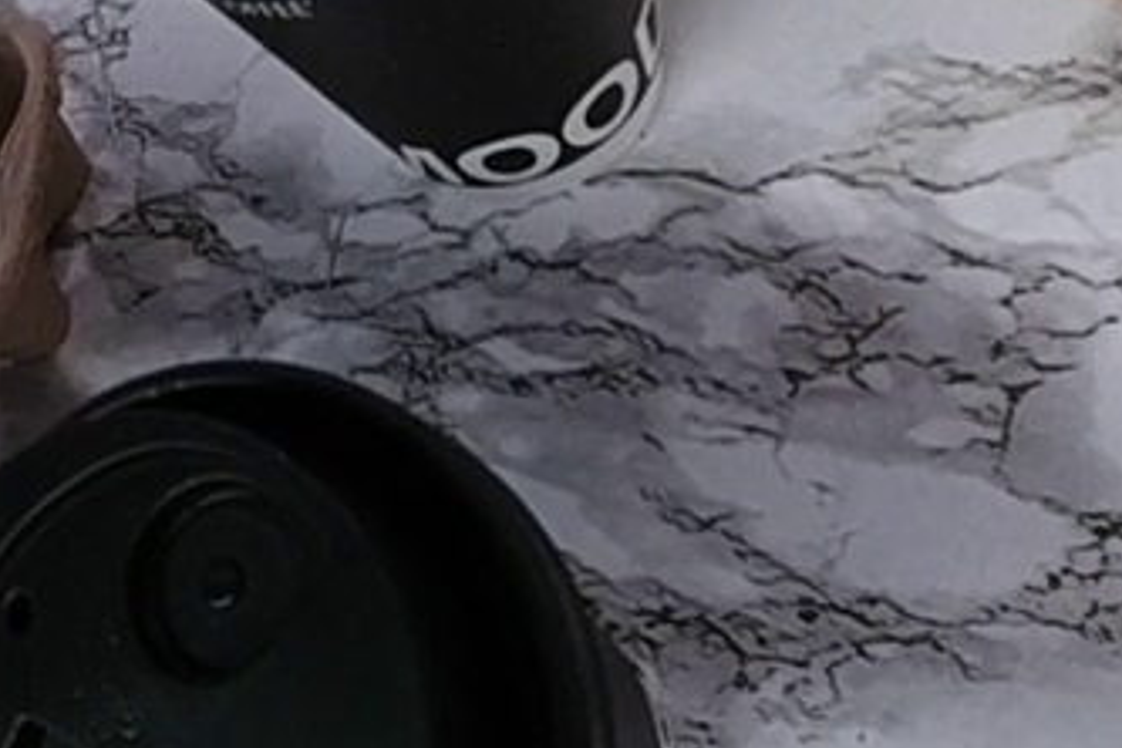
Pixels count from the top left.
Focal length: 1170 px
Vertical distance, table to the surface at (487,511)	0.111 m
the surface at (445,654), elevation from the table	0.117 m
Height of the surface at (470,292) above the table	0.000 m
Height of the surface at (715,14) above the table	0.000 m
